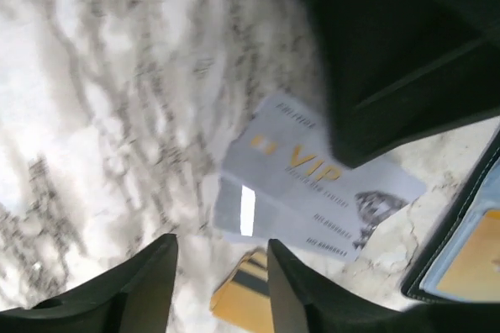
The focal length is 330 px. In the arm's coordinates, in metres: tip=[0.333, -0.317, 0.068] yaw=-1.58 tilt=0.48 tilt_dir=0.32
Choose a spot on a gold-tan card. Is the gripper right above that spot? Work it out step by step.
Gold-tan card: at (248, 294)
Going straight down, the gripper lands at: (235, 206)
Offset right in the image ≈ 0.009 m
Offset up in the image ≈ -0.064 m
Image right, in the arm's axes = (cos(yaw), sin(yaw)) = (cos(-1.58), sin(-1.58)) = (-0.009, -1.000)
Image up, in the arm's axes = (-sin(yaw), cos(yaw)) = (1.000, -0.009)
Move = offset right × image right + offset up × image up = 0.009 × (-0.009, -1.000) + (-0.064) × (1.000, -0.009) = (-0.064, -0.008) m
Goal = tip + move = (0.333, -0.317) + (-0.064, -0.008) = (0.269, -0.325) m
Distance to move = √((-0.064)² + (-0.008)²) = 0.064 m
Lined up (within 0.02 m)? 0.064 ≥ 0.02, so no
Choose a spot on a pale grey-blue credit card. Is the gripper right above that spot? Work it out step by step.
Pale grey-blue credit card: at (315, 189)
Going straight down, the gripper lands at: (235, 206)
Offset right in the image ≈ 0.044 m
Offset up in the image ≈ 0.014 m
Image right, in the arm's axes = (cos(yaw), sin(yaw)) = (cos(-1.58), sin(-1.58)) = (-0.009, -1.000)
Image up, in the arm's axes = (-sin(yaw), cos(yaw)) = (1.000, -0.009)
Move = offset right × image right + offset up × image up = 0.044 × (-0.009, -1.000) + 0.014 × (1.000, -0.009) = (0.014, -0.044) m
Goal = tip + move = (0.333, -0.317) + (0.014, -0.044) = (0.347, -0.361) m
Distance to move = √(0.014² + (-0.044)²) = 0.046 m
Lined up (within 0.02 m)? 0.046 ≥ 0.02, so no
